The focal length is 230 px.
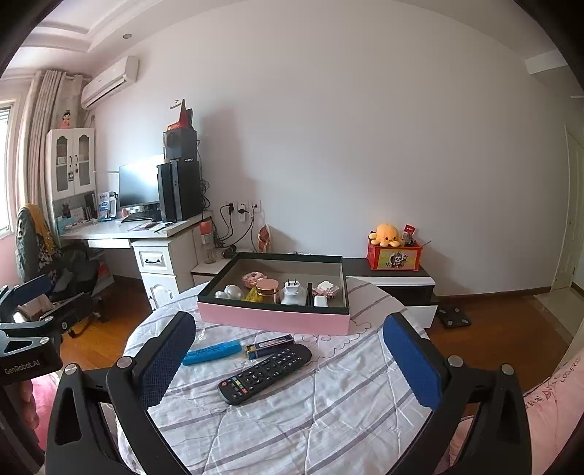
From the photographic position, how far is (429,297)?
1129 mm

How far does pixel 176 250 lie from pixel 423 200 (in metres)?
1.57

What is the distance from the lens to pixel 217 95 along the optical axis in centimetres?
125.4

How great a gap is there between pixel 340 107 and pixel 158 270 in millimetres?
1475

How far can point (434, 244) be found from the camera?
136.9cm

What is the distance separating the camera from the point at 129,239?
42.66 inches

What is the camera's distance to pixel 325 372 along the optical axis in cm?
28.6

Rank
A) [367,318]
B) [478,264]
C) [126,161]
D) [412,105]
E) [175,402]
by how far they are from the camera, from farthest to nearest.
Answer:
1. [126,161]
2. [478,264]
3. [412,105]
4. [367,318]
5. [175,402]

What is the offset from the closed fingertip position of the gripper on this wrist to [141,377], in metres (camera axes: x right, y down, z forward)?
(-0.051, 0.007, -0.074)

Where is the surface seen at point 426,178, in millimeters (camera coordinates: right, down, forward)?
(928, -484, 1241)

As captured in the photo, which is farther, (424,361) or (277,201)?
(277,201)

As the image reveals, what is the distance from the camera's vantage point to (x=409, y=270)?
1.25 meters

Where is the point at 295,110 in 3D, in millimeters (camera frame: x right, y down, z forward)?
(51, -894, 1237)

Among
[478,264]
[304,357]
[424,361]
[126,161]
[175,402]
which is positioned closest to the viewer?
[424,361]

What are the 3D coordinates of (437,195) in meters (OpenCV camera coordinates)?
(1.030, -0.376, 1.261)

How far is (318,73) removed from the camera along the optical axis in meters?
1.13

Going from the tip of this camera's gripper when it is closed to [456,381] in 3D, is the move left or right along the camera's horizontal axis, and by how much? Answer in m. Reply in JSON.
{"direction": "right", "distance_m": 0.055}

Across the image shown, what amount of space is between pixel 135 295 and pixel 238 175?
4.826 feet

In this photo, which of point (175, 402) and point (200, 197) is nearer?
point (175, 402)

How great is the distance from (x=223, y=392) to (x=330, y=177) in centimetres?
132.4

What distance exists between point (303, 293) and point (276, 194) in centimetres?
109.9

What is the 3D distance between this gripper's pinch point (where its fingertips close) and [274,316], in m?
0.26

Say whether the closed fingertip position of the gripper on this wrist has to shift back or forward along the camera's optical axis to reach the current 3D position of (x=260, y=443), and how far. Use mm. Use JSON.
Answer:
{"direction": "forward", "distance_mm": 50}

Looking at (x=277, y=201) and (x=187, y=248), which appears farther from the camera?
(x=277, y=201)

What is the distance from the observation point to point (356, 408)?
221 mm

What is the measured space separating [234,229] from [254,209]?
0.672 feet

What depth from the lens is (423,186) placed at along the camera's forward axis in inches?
49.70
